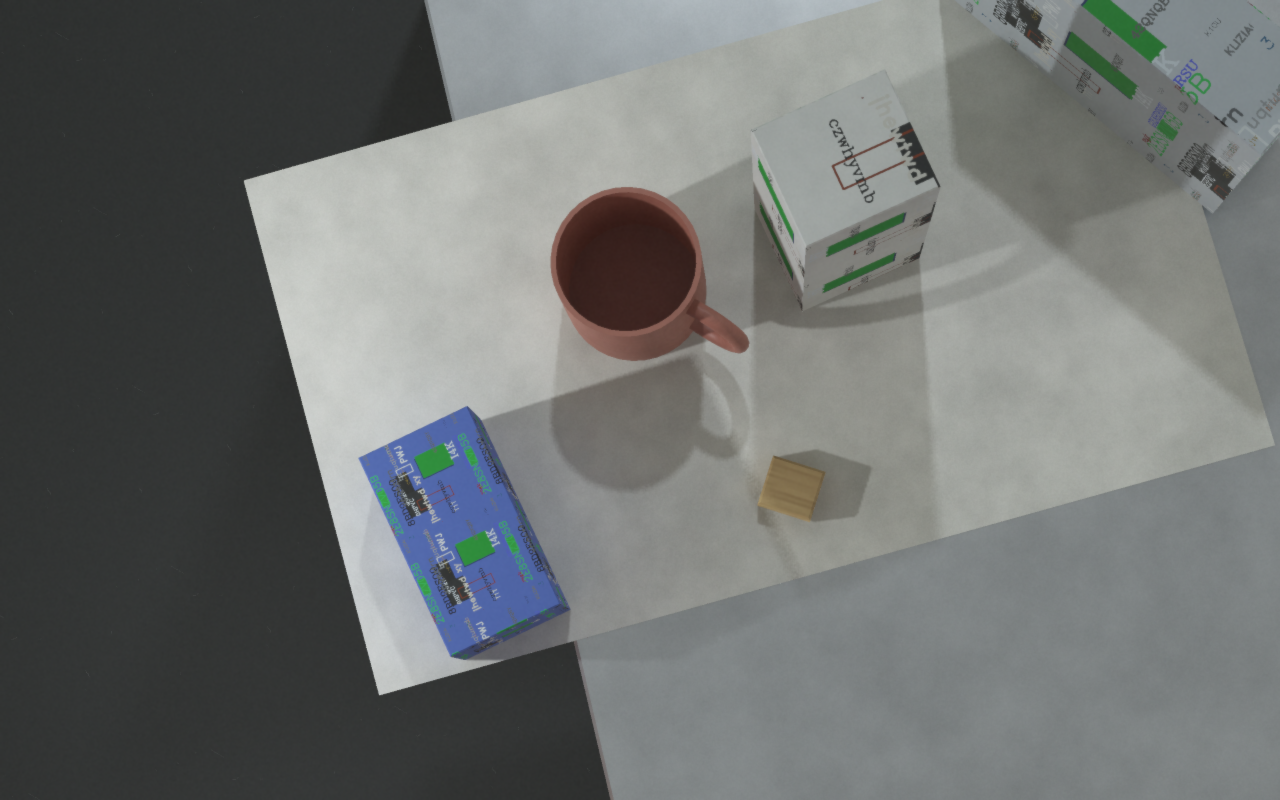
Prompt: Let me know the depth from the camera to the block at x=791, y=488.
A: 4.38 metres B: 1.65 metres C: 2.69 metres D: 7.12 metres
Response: B: 1.65 metres

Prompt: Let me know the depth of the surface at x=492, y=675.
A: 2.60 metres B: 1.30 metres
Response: A: 2.60 metres

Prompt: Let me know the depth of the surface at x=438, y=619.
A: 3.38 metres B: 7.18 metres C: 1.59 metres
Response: C: 1.59 metres

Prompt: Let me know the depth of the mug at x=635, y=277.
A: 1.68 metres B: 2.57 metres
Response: A: 1.68 metres

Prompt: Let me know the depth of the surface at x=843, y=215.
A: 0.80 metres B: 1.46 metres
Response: B: 1.46 metres

